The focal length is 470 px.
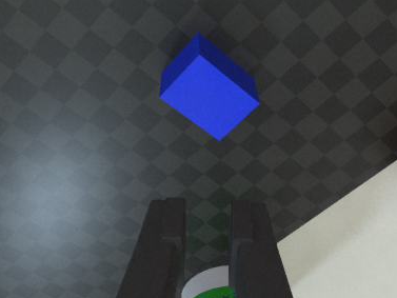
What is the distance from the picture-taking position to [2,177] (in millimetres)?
237

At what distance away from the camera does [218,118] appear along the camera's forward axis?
0.194 metres

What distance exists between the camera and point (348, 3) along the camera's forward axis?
0.618 feet

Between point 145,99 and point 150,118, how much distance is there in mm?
10

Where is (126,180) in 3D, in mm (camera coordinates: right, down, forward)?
(-36, 16, 240)

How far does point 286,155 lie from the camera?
0.233 metres

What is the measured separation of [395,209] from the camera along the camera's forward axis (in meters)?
0.257

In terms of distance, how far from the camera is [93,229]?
0.855 ft

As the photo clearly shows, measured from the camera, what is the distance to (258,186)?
0.244 m

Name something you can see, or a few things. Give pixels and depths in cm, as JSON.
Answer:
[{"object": "block", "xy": [208, 87], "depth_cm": 18.6}]

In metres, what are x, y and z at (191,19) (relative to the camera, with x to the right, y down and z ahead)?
(-0.003, -0.052, 0.191)

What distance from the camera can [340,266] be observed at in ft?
0.936
